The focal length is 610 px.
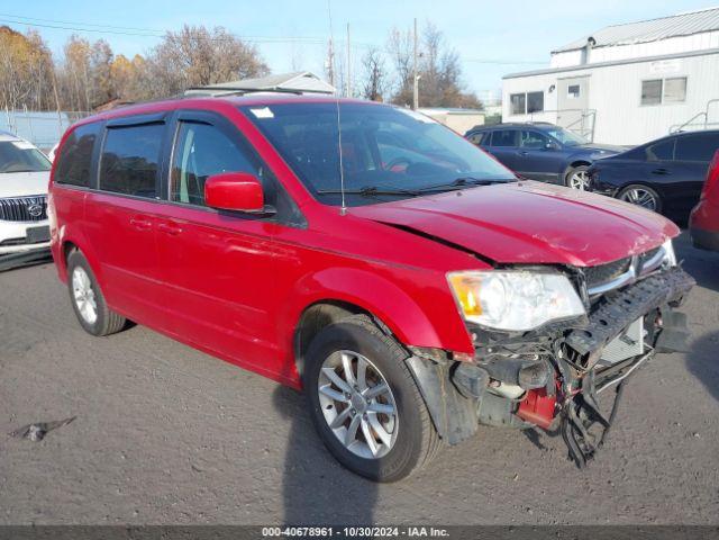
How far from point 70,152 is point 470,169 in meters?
3.53

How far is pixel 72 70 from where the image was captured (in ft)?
161

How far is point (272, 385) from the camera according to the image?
4188 millimetres

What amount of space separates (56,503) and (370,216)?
209cm

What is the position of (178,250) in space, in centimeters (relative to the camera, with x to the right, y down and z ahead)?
(-115, -12, 385)

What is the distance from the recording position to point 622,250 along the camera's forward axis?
2826mm

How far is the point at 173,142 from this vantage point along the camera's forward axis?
3.94 metres

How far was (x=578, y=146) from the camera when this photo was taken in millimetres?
13352

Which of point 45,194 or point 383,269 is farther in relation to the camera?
point 45,194

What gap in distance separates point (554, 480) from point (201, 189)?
8.45 feet

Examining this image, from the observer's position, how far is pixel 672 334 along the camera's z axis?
10.7ft

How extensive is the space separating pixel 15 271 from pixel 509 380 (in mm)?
7588

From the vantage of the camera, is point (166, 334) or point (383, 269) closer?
point (383, 269)

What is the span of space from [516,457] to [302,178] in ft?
6.13

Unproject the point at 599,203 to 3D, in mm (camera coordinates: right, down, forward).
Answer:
(1360, -379, 3445)

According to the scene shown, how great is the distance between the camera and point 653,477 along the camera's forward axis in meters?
2.98

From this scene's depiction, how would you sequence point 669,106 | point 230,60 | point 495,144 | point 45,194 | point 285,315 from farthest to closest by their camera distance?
point 230,60 > point 669,106 > point 495,144 > point 45,194 > point 285,315

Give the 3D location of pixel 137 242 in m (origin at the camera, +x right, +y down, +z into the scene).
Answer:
(-1.55, -0.19, 4.24)

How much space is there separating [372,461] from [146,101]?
3401 mm

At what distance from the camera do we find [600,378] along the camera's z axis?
2.95 m

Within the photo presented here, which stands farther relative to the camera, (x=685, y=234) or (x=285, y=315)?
(x=685, y=234)

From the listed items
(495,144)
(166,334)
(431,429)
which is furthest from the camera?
(495,144)

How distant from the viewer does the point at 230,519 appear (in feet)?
9.27
